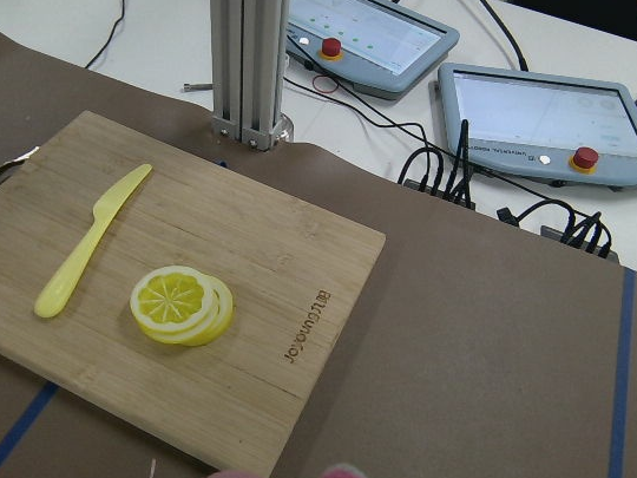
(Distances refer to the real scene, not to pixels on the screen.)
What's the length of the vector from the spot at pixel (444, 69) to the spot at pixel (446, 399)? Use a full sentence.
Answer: Measured point to point, the spot at pixel (444, 69) and the spot at pixel (446, 399) are 57.1 cm apart.
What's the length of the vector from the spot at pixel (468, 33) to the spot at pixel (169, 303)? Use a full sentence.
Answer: Measured point to point, the spot at pixel (468, 33) and the spot at pixel (169, 303) are 78.9 cm apart.
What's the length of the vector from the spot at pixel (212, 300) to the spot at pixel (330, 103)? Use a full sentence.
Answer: Measured point to point, the spot at pixel (212, 300) and the spot at pixel (330, 103) are 47.0 cm apart.
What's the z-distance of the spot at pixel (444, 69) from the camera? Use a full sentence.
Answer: The distance between the lens and the spot at pixel (444, 69) is 83.0 cm.
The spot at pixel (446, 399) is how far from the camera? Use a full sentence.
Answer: Judging by eye, the spot at pixel (446, 399) is 41.4 cm from the camera.
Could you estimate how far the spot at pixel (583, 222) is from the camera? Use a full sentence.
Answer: The distance from the camera to the spot at pixel (583, 222) comes out to 59.7 cm.
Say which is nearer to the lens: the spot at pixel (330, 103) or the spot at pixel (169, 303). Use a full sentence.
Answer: Of the spot at pixel (330, 103) and the spot at pixel (169, 303), nearest the camera position is the spot at pixel (169, 303).
